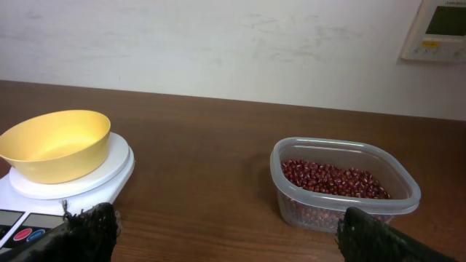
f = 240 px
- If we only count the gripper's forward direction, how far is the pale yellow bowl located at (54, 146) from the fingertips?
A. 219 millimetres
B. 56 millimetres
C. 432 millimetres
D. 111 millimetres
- A
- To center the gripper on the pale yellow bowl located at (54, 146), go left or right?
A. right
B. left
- B
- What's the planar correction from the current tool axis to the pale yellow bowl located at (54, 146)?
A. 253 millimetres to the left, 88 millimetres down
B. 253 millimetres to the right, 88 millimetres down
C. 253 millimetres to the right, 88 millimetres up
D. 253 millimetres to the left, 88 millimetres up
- A
